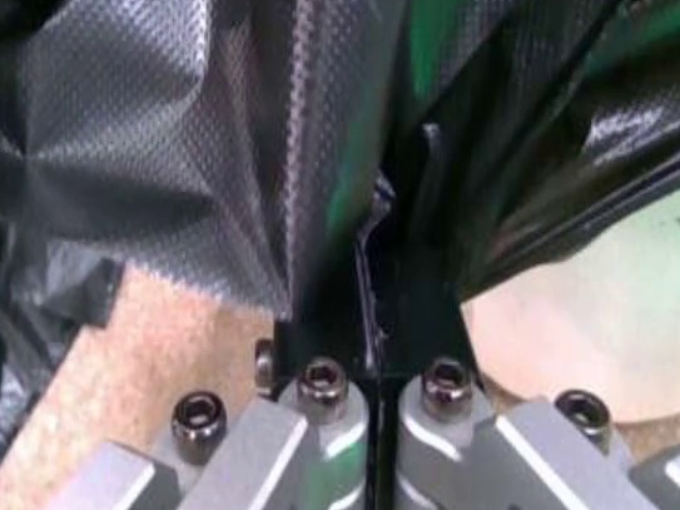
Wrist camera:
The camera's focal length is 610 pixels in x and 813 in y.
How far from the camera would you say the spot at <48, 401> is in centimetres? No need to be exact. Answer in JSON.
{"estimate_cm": 39}
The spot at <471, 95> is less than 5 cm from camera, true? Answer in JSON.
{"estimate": false}
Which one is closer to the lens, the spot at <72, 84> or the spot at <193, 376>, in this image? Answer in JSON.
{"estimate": "spot at <72, 84>"}
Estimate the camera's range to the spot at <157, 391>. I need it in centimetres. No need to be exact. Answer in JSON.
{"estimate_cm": 37}
